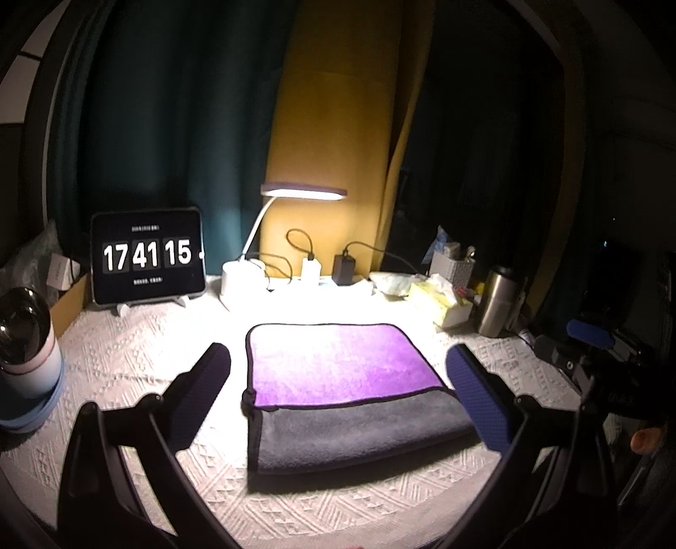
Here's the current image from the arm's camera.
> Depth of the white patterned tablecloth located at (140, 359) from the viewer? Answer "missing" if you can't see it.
around 290 mm
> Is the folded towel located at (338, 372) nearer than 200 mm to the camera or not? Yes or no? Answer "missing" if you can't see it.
no
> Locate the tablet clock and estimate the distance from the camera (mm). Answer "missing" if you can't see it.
(148, 254), 409 mm
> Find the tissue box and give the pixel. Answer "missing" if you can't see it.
(440, 300)
